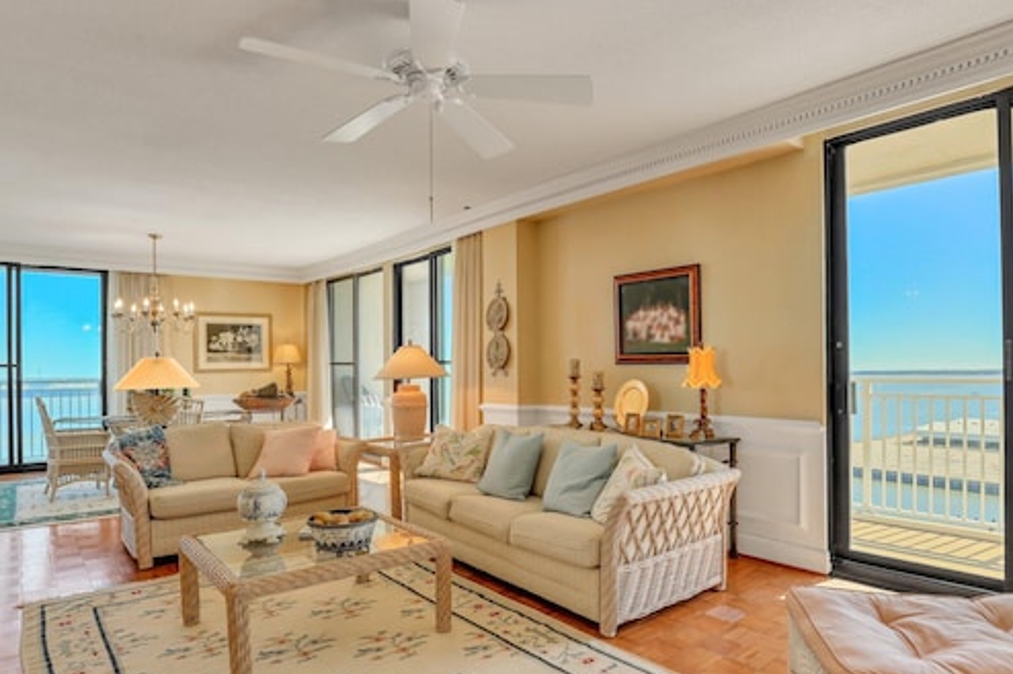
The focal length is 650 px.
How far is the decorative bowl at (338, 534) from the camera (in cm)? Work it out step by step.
Endpoints: (306, 525), (376, 525)
True size ≈ 31.1 cm
Size in pixels = 376 − 306 = 70 px
Distance = focal length × true size ÷ size in pixels = 650 × 31.1 ÷ 70 = 288.8 cm
